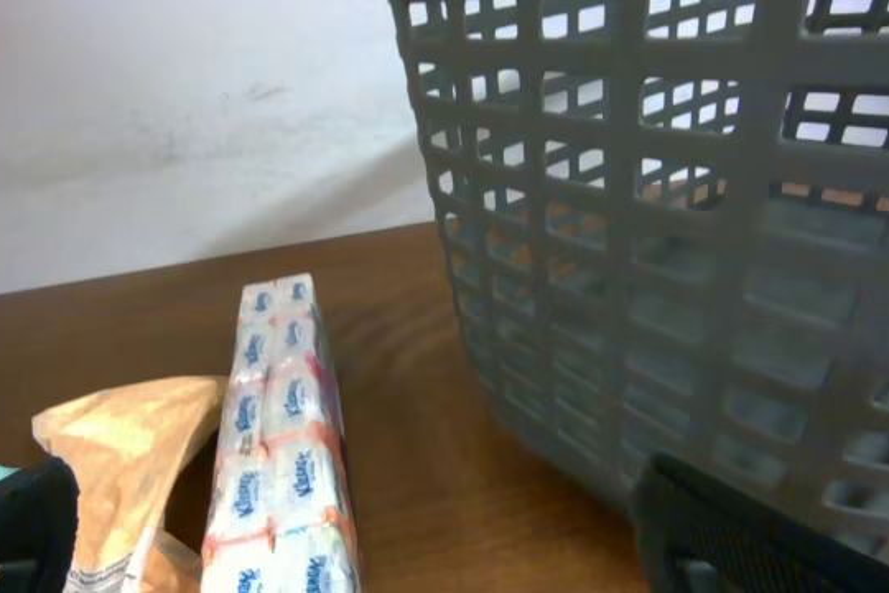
Query: Right or left: which way to slide the gripper toward the basket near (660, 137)?
1: left 2: right
Result: 2
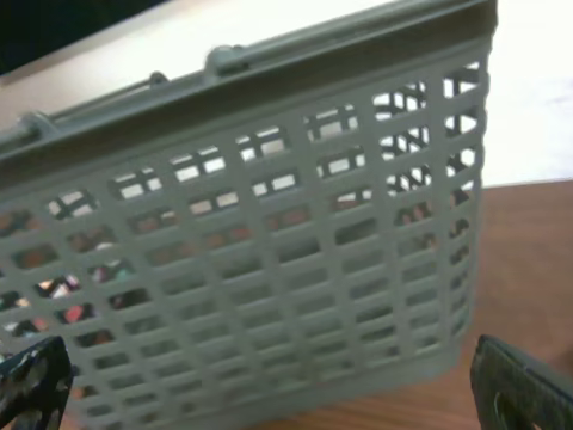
Query: Right or left: which way to slide the gripper toward the basket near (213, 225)?
1: right 2: left
Result: 2
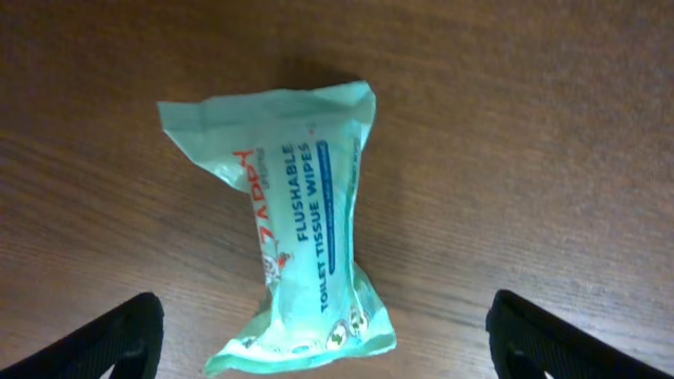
Query: Right or left: which way to slide the gripper toward the teal wrapper?
1: right 2: left
Result: 2
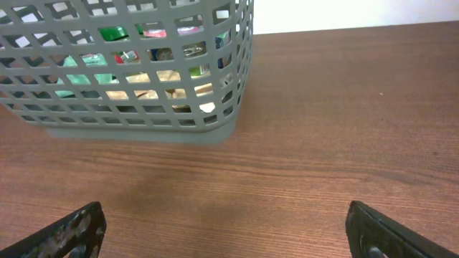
Query: Right or left: which way to slide the gripper toward the basket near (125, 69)?
1: right 2: left
Result: 2
